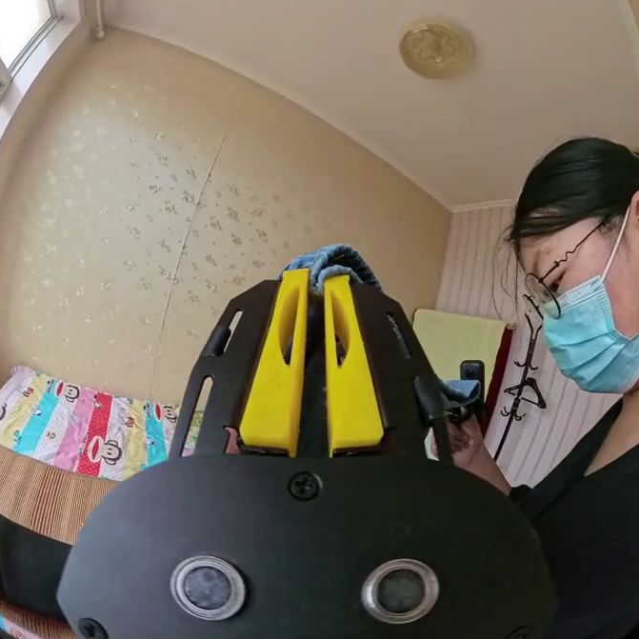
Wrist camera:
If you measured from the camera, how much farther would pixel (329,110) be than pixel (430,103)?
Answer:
Roughly 0.37 m.
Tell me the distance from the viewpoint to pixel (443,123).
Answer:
Roughly 1.62 m.
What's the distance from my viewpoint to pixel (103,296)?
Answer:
Roughly 1.40 m.
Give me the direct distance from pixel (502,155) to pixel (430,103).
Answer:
Roughly 0.84 m.
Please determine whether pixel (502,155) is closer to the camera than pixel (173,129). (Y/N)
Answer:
N.
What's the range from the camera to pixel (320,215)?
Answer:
Roughly 2.09 m.
